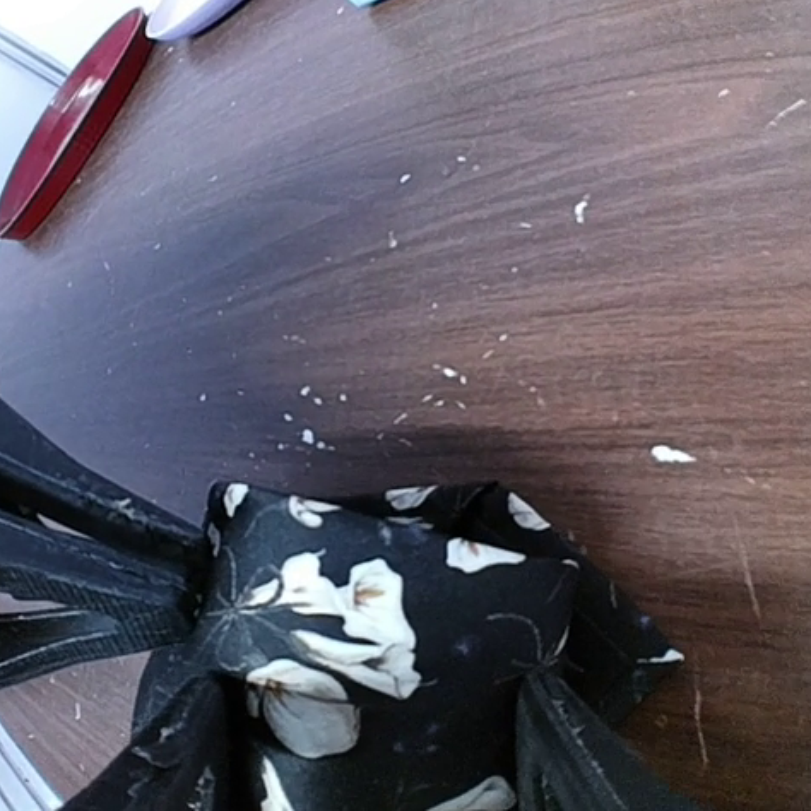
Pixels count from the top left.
Prompt: how far left right up down to get on the fabric seen at x=406, y=649
Give it in m.
Response: right: 0.005 and up: 0.020

Prompt: If I'm looking through this camera, how far away is the fabric seen at x=406, y=649 (m)? Number only.
Response: 0.081

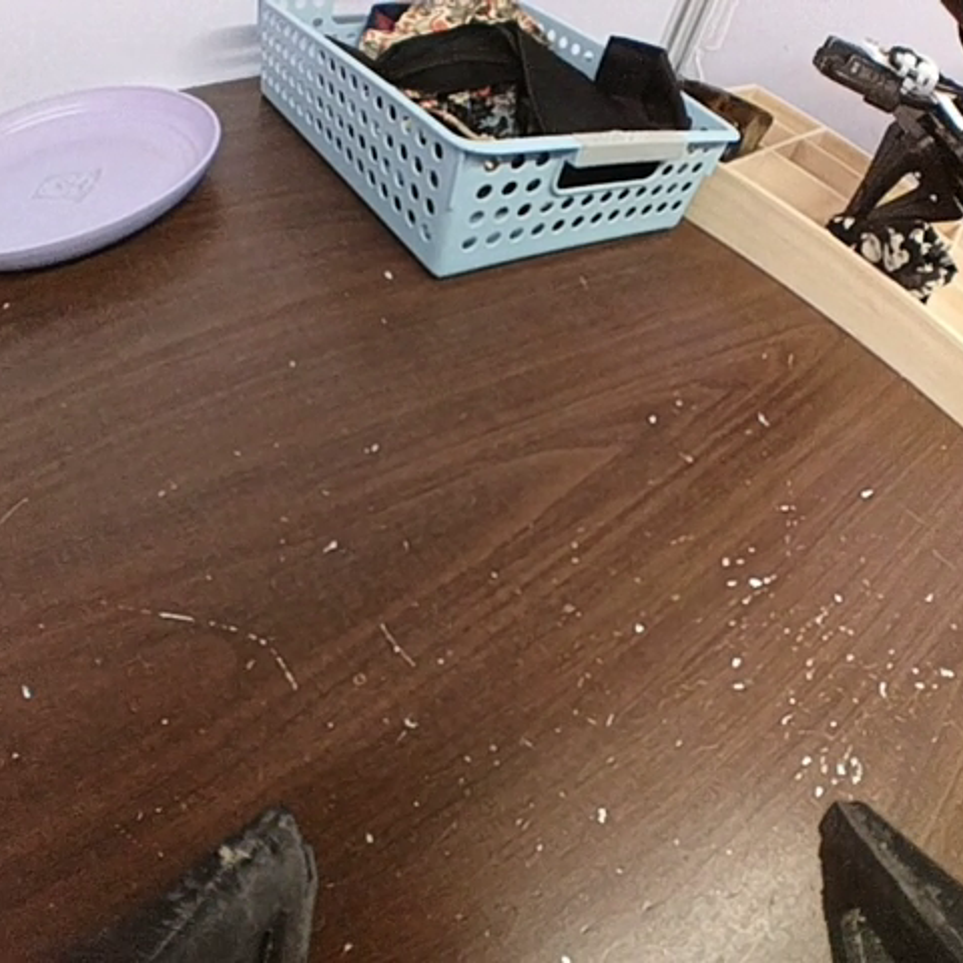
Prompt: how far left right up down to get on the fabric seen at x=907, y=251
Give it in m.
Response: right: 0.220 and up: 0.074

Prompt: If I'm looking through this camera, how far away is the fabric seen at x=907, y=251 (m)? Number only.
Response: 0.377

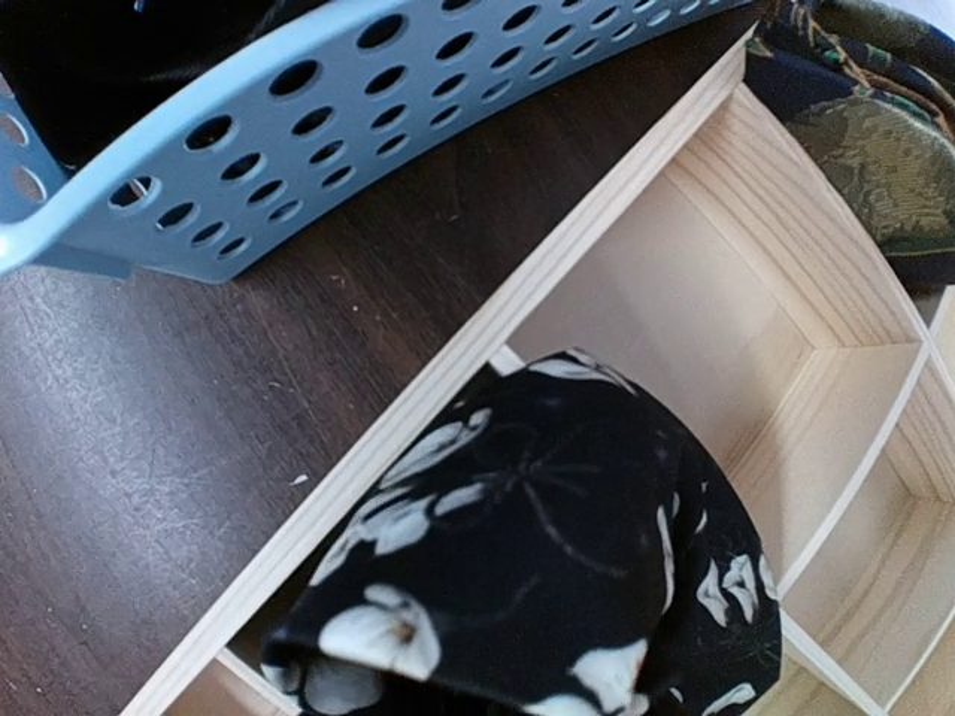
Prompt: how far left right up down to get on the fabric seen at x=854, y=73
Give it in m.
Response: right: 0.087 and up: 0.115

Prompt: If I'm looking through this camera, how far away is the basket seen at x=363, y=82 (m)? Number only.
Response: 0.075

